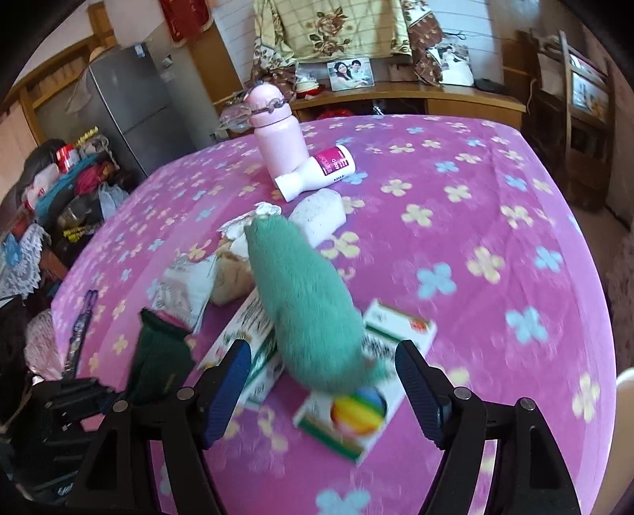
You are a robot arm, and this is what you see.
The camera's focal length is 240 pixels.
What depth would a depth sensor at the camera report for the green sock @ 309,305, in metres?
0.123 m
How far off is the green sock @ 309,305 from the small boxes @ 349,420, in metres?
0.072 m
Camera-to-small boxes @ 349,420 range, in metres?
0.125 m
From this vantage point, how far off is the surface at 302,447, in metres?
0.143 m
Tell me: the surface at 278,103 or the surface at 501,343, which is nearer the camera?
the surface at 501,343
